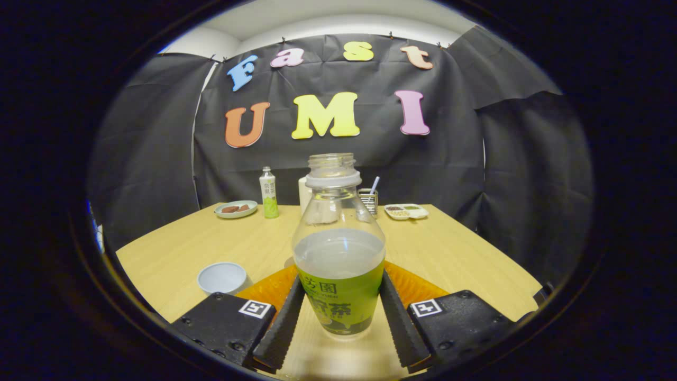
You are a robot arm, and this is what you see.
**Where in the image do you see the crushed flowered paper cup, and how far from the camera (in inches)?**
No crushed flowered paper cup in this image

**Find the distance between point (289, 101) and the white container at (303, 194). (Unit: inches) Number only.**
25.8

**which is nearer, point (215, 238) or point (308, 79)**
point (215, 238)

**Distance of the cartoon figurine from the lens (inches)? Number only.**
No cartoon figurine in view

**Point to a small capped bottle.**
(268, 193)

